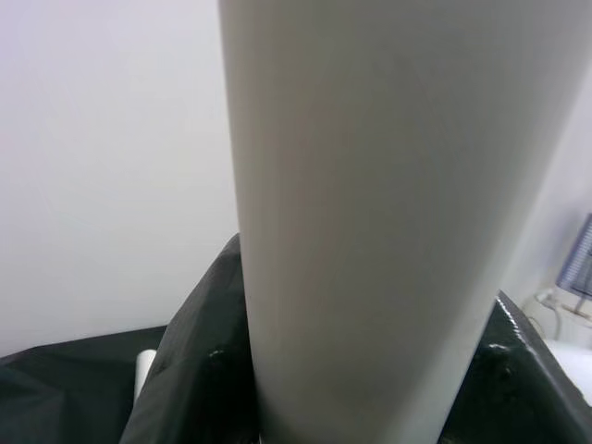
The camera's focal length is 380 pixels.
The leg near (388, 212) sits 2.0 inches from the camera.
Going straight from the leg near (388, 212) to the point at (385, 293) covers 0.5 inches.
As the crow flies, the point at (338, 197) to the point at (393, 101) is 0.6 inches.
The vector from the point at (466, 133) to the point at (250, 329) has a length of 1.7 inches.
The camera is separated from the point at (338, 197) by 2.1 inches.
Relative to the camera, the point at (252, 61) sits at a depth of 2.0 inches.
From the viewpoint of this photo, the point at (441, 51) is 1.8 inches away.
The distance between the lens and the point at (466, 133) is 1.9 inches.
